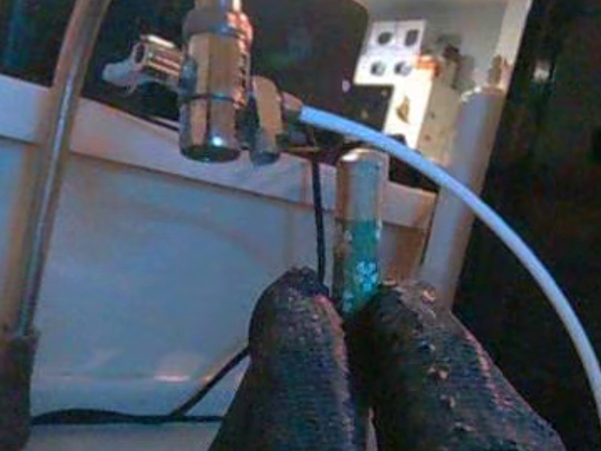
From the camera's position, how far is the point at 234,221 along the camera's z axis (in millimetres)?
519

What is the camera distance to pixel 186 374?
0.534 meters

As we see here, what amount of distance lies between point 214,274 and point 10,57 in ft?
0.690

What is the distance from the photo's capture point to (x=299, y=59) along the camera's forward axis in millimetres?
573

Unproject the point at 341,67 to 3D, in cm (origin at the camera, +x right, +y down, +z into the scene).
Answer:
(3.5, -13.8, 60.1)

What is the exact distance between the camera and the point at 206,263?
516mm

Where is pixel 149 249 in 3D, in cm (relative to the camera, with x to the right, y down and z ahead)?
(-10.9, 1.8, 48.4)

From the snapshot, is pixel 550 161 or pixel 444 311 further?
pixel 550 161

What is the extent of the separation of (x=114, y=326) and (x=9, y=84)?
186mm

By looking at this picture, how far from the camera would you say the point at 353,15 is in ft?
1.963

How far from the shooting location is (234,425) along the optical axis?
67 millimetres

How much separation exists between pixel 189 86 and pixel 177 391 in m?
0.332

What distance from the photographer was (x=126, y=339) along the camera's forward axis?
1.626 ft

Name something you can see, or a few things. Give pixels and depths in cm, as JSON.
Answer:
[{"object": "tap", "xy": [212, 82], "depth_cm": 25.1}]

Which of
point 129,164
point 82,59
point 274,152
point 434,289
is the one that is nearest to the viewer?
point 274,152

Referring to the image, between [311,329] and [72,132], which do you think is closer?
[311,329]

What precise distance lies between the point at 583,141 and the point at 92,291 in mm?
350

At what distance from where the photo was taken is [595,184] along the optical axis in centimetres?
44.9
